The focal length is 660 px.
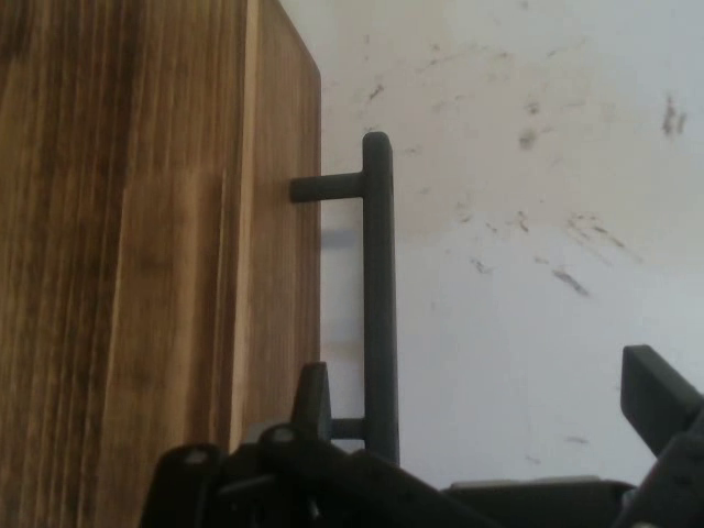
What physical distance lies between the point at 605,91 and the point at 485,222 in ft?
0.349

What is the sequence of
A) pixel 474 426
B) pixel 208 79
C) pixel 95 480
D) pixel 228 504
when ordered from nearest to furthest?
pixel 228 504, pixel 95 480, pixel 208 79, pixel 474 426

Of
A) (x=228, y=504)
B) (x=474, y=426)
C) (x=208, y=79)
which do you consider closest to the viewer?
(x=228, y=504)

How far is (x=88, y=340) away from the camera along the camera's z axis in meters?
0.285

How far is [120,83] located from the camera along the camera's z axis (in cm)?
31.7

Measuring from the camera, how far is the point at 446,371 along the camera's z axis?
38.1 centimetres

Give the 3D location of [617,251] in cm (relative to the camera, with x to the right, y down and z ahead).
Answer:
(14.8, -0.7, 37.5)

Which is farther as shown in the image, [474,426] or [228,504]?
[474,426]

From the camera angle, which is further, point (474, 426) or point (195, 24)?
point (474, 426)

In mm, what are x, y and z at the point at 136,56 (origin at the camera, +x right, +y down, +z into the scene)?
(-102, -98, 319)

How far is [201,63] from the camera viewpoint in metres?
0.309

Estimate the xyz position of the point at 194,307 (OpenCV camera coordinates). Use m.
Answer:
(-0.066, 0.018, 0.278)

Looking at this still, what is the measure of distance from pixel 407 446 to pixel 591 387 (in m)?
0.105

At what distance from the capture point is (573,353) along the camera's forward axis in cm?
36.7

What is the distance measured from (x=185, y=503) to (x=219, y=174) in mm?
202

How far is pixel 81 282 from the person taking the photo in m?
0.293

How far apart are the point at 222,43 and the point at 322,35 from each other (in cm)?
16.2

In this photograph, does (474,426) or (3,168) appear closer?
(3,168)

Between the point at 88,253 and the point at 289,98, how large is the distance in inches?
5.60

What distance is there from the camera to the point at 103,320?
285mm

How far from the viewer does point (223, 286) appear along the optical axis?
0.282 meters

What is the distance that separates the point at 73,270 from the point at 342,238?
0.559ft

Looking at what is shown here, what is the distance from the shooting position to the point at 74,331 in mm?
288
